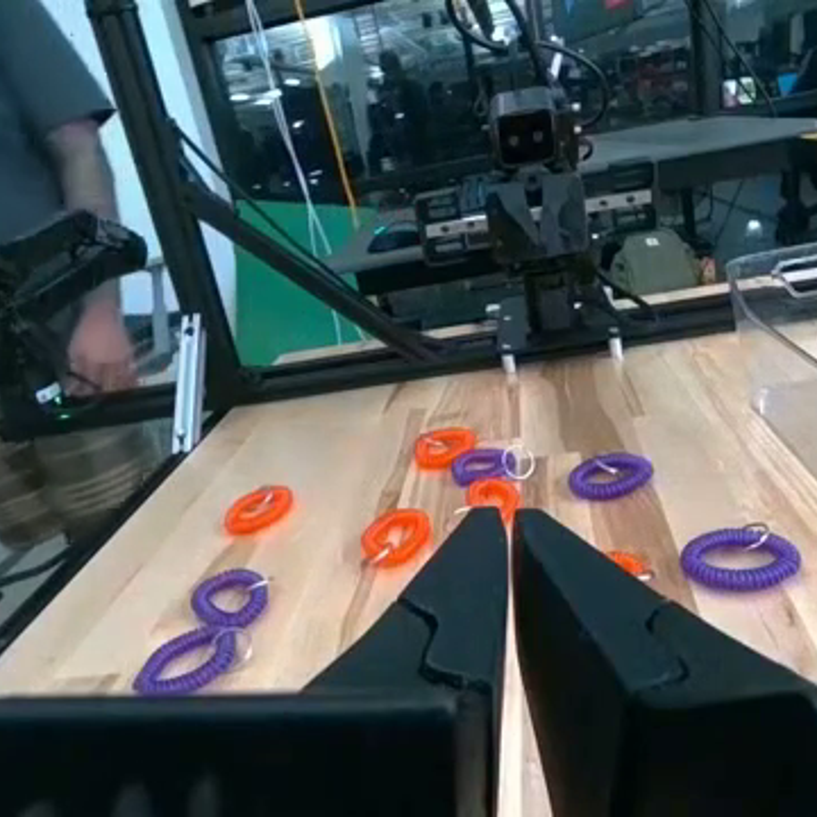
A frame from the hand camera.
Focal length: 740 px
Which way must the purple coil located at 747,579 move to reach the orange coil located at 384,554, left or right? Return JSON. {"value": "left"}
Does a forward move of 500 mm leave the gripper's fingertips short of the orange coil located at 384,554? Return JSON. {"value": false}
Would the fingertips stop short of being level with the purple coil located at 747,579 if the gripper moved 500 mm the way it points? Return JSON. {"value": false}
